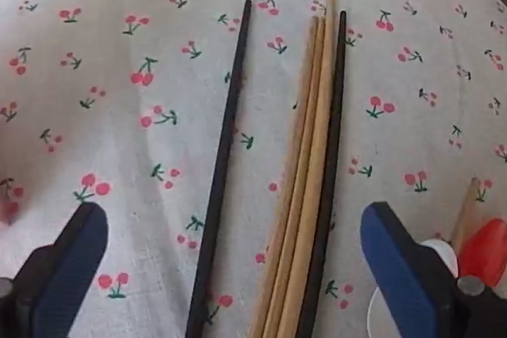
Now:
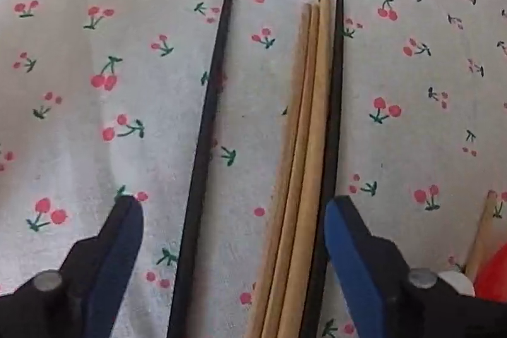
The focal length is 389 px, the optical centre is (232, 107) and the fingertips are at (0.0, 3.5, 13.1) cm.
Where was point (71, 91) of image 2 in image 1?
[113, 86]
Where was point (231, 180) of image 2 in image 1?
[249, 160]
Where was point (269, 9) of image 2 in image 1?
[282, 21]
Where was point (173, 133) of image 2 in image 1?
[201, 122]
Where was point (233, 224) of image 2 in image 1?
[250, 196]
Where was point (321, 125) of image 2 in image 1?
[325, 118]
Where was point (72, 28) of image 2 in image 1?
[112, 33]
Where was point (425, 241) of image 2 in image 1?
[414, 217]
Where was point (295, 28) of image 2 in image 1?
[304, 37]
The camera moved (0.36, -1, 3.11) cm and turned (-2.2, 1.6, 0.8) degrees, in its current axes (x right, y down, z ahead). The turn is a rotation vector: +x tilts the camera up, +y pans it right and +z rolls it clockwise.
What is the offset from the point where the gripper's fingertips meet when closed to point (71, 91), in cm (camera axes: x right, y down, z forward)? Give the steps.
Same point in image 1: (113, 86)
Lens distortion: too large to triangulate
Depth by eye ≈ 15.8 cm
Right of the camera ≈ -6.9 cm
Down from the camera ≈ -0.7 cm
From the fingertips = (right, down, depth) − fingertips = (-6.9, -0.7, 15.8) − (0.0, 3.5, 13.1) = (-6.9, -4.2, 2.7) cm
Between the fingers? no
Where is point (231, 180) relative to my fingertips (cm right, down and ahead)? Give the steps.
Same point in image 1: (249, 160)
Lens distortion: small
With the camera's turn undone = (249, 160) rotated by (2.2, -1.6, -0.8) degrees = (239, 145)
Disparity in y = 145 − 180 = -35 px
Pixels from centre = 145 − 107 = 38 px
Depth = (focal length × move down − pixels from centre × move ahead) ÷ disparity = (389 × (-1) − 38 × 3.11) ÷ (-35) = (-389 − 118.18) ÷ (-35) = -507.18 ÷ (-35) = 14.5 cm
Right of the camera = (x − centre x) × depth ÷ focal length = (231 − 232) × 14.5 ÷ 389 = 0.0 cm
Down from the camera = (y − centre y) × depth ÷ focal length = (180 − 107) × 14.5 ÷ 389 = 2.7 cm
From the fingertips = (right, down, depth) − fingertips = (0.0, 2.7, 14.5) − (0.0, 3.5, 13.1) = (0.0, -0.8, 1.4) cm
Between the fingers? no
